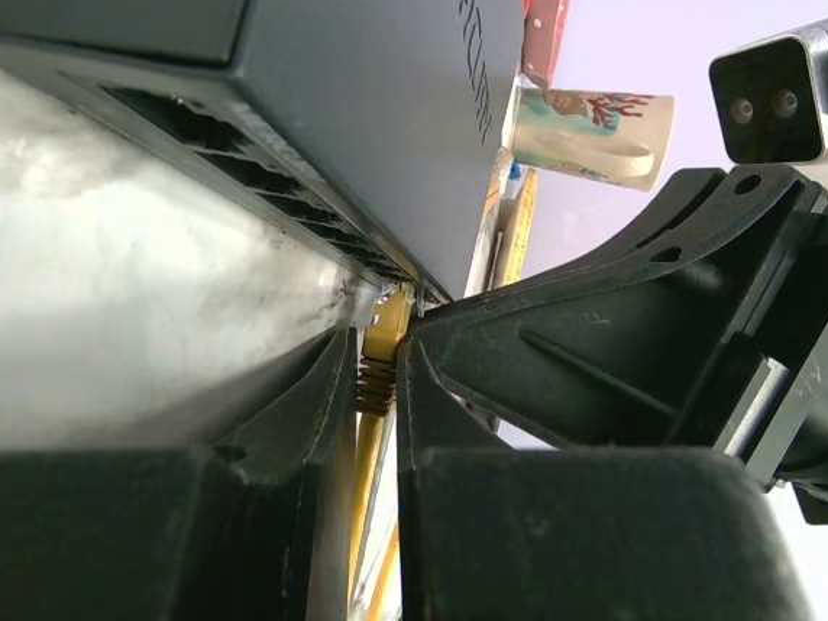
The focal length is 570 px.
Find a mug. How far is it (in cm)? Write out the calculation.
Pixel: (602, 136)
Edge pixels: (584, 177), (597, 91)
Span in pixels = sqrt((597 - 584)**2 + (177 - 91)**2) = 87 px
Actual span ~ 8.3 cm
Depth = focal length * actual span / span in pixels = 570 * 8.3 / 87 = 54.4 cm
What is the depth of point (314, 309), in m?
0.13
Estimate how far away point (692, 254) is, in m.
0.16
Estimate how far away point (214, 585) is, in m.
0.04
